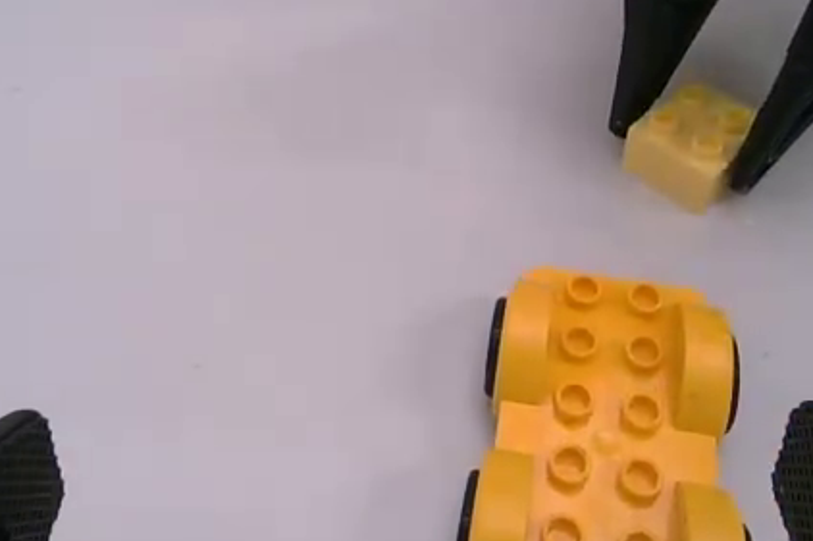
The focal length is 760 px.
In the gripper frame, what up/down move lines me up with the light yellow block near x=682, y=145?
0.9 in down
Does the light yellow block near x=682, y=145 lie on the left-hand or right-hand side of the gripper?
right
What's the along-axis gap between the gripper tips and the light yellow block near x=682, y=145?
approximately 5.9 in
